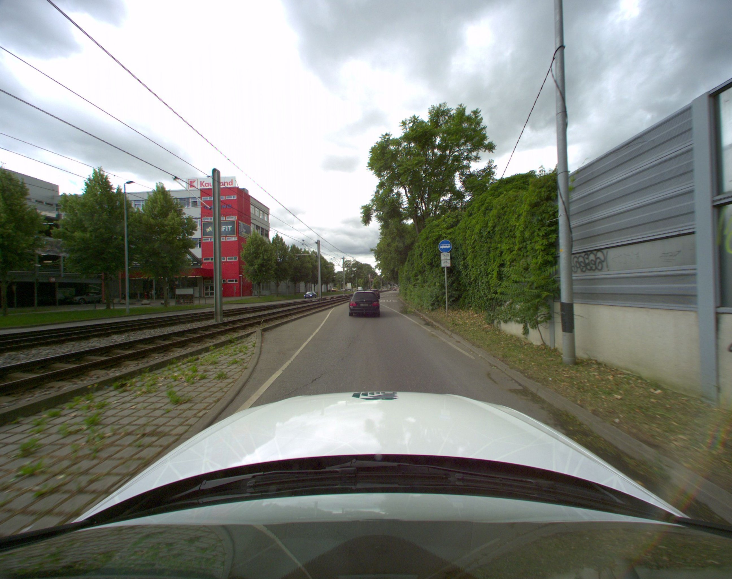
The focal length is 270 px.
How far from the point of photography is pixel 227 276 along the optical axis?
56.0m

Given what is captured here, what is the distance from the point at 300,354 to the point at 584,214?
647cm

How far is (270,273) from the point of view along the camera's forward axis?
4958 centimetres

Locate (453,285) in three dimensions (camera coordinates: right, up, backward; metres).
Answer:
(4.17, 0.13, -13.89)

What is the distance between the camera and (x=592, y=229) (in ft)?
15.9

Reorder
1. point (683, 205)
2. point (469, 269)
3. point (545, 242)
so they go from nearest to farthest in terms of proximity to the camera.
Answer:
point (683, 205) < point (545, 242) < point (469, 269)

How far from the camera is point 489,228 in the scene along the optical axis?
26.3 ft

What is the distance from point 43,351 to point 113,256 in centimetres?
2469

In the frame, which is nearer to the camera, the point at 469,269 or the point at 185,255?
the point at 469,269

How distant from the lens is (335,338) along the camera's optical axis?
861 cm

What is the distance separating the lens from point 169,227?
27808 millimetres

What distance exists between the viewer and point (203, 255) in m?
56.2

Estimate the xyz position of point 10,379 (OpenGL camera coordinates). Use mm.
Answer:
(-6479, -1630, -4924)

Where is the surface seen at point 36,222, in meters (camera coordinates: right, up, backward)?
(-24.11, 4.64, -19.71)

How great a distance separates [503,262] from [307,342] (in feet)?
19.5

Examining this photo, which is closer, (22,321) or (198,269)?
(22,321)

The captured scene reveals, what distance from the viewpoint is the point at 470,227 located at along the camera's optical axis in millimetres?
9772

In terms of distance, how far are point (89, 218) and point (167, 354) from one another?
2778 centimetres

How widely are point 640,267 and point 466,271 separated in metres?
8.05

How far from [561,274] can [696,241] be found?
1792 mm

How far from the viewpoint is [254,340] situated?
8214 mm

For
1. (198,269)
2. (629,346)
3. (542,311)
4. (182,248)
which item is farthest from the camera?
(198,269)
